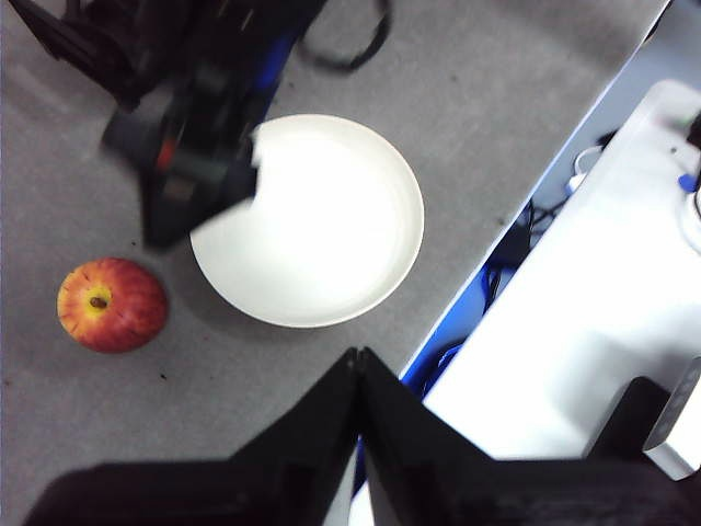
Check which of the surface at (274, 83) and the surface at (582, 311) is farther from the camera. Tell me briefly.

The surface at (582, 311) is the farther one.

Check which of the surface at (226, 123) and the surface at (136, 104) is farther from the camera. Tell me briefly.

The surface at (136, 104) is the farther one.

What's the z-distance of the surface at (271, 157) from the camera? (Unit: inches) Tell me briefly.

About 18.3 in from the camera.

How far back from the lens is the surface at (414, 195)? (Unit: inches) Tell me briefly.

It's 17.4 in away.

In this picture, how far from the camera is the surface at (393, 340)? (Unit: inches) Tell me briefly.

16.4 in or so.

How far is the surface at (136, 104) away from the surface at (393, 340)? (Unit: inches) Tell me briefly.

I get 13.3 in.

